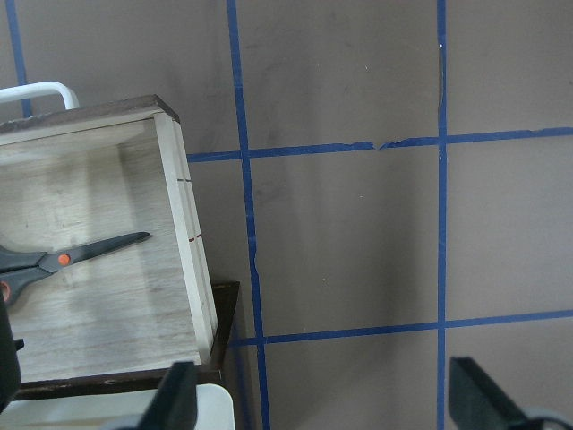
depth of pixel (254, 379)
In cm, please. Tell me briefly. Estimated at 54.4 centimetres.
So how far away from us is pixel (417, 82) in this picture? In cm, please. Tell me briefly. It's roughly 49.0 centimetres from the lens.
How far off is pixel (381, 395) from pixel (254, 379)? In cm, please. Tell me briefly. It comes to 17.4 centimetres.
Which would the camera see as farther away: pixel (381, 395) or pixel (82, 154)? Tell me briefly. Farther: pixel (381, 395)
Of pixel (545, 412) and pixel (144, 275), which one is farther from the camera? Tell me briefly. Pixel (545, 412) is deeper.
Give me the range from the camera to pixel (529, 115). In cm, please. Tell me briefly. Roughly 50.3 centimetres.
Estimate the real-world distance between pixel (529, 115) and pixel (82, 154). In cm, please. Tell me briefly. About 50.4 centimetres apart.
